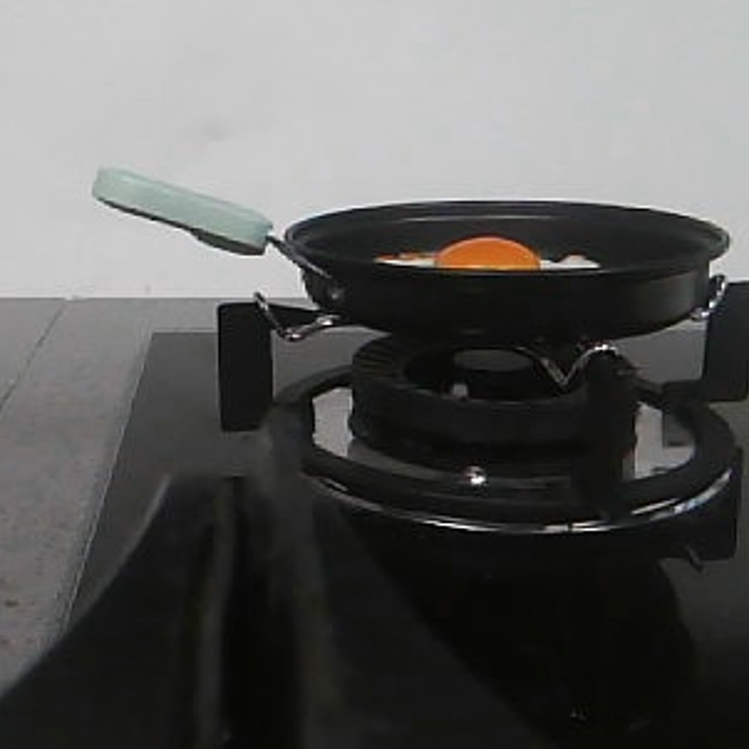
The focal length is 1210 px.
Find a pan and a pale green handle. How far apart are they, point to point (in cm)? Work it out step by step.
Pan: at (646, 279), depth ≈ 39.7 cm
Pale green handle: at (229, 226), depth ≈ 41.3 cm
Offset in the image plane ≈ 13.7 cm
Depth offset = 41.3 − 39.7 = 1.6 cm
Total distance = √(offset in the image plane² + depth offset²) = √(13.7² + 1.6²) = 13.8 cm
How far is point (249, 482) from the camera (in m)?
0.130
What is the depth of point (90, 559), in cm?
38.8
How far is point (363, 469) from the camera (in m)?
0.425
